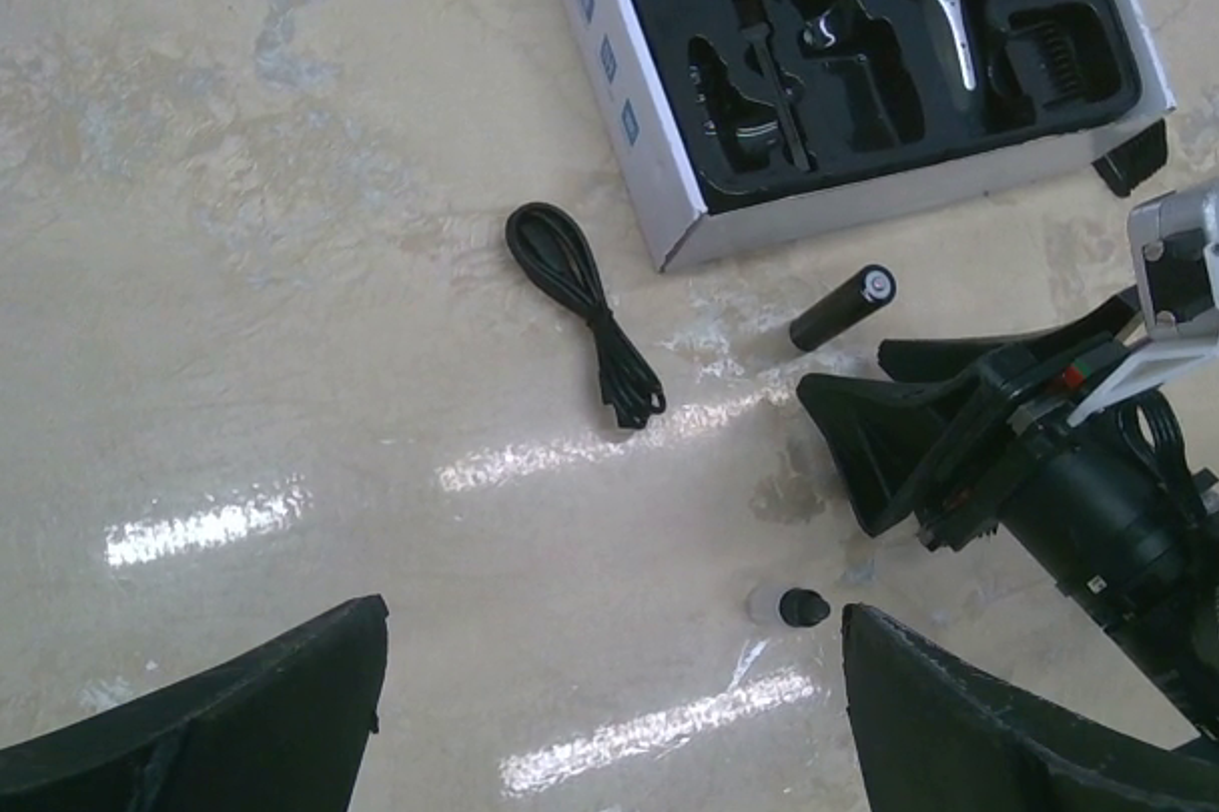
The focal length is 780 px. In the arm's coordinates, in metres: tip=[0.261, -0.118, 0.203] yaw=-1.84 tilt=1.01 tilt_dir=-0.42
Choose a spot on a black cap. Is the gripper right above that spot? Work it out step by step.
Black cap: at (804, 608)
Spot straight below the gripper: (517, 608)
Gap right in the picture ≈ 0.114 m
Gap up in the picture ≈ 0.000 m
Picture right, in the arm's axes = (cos(yaw), sin(yaw)) = (cos(-1.84), sin(-1.84)) = (-0.266, -0.964)
Picture up, in the arm's axes = (-sin(yaw), cos(yaw)) = (0.964, -0.266)
Move = gap right × picture right + gap up × picture up = 0.114 × (-0.266, -0.964) + 0.000 × (0.964, -0.266) = (-0.030, -0.110) m
New position = tip + move = (0.261, -0.118) + (-0.030, -0.110) = (0.231, -0.228) m
Distance to move = √((-0.030)² + (-0.110)²) = 0.114 m
Lined up (within 0.02 m)? 0.114 ≥ 0.02, so no
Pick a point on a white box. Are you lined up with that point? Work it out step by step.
White box: at (684, 233)
Spot straight below the gripper: (517, 608)
Gap right in the picture ≈ 0.060 m
Gap up in the picture ≈ 0.156 m
Picture right, in the arm's axes = (cos(yaw), sin(yaw)) = (cos(-1.84), sin(-1.84)) = (-0.266, -0.964)
Picture up, in the arm's axes = (-sin(yaw), cos(yaw)) = (0.964, -0.266)
Move = gap right × picture right + gap up × picture up = 0.060 × (-0.266, -0.964) + 0.156 × (0.964, -0.266) = (0.134, -0.099) m
New position = tip + move = (0.261, -0.118) + (0.134, -0.099) = (0.395, -0.217) m
Distance to move = √(0.134² + (-0.099)²) = 0.167 m
Lined up (within 0.02 m)? 0.167 ≥ 0.02, so no
